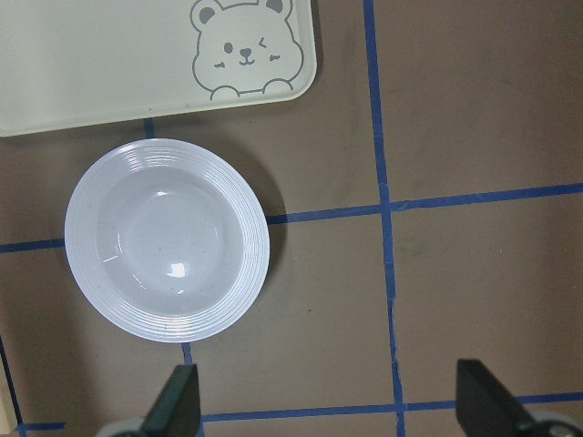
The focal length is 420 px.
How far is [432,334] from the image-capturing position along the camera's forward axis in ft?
1.562

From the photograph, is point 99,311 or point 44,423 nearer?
point 99,311

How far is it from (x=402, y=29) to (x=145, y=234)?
0.347 metres

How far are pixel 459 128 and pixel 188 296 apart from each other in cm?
34.2

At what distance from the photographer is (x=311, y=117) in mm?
442

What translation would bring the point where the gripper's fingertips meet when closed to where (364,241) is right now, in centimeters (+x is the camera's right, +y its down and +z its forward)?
(6.6, -3.2, 30.3)

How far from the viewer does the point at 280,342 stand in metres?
0.494

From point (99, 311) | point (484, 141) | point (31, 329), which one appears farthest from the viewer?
point (31, 329)

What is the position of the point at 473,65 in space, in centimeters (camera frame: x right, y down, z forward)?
(17.8, -15.2, 42.0)

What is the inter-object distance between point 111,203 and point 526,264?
1.475ft

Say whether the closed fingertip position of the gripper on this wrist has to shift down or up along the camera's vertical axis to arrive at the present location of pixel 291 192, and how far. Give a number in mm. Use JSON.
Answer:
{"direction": "up", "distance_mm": 86}

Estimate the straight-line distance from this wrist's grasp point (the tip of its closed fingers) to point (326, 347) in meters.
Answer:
0.343

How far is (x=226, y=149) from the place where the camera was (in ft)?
1.497

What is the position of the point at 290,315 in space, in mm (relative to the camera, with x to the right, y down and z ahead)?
(-4, 111, 486)

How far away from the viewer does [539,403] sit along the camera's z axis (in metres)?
0.482

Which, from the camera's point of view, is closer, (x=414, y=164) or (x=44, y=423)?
(x=414, y=164)

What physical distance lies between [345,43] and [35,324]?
1.600 ft

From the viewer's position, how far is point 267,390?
507 millimetres

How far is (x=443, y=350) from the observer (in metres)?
0.479

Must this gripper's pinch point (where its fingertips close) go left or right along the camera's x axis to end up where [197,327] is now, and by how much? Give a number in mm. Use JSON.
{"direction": "left", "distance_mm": 118}

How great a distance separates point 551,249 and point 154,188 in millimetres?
428

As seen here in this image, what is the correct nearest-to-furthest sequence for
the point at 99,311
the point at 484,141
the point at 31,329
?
the point at 484,141 < the point at 99,311 < the point at 31,329

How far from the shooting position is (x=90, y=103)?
0.456 metres

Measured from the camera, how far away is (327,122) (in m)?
0.442

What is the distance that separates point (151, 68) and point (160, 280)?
23.2cm

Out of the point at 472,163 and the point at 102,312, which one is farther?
the point at 102,312

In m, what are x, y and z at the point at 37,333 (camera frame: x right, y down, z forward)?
(-0.314, 0.142, 0.519)
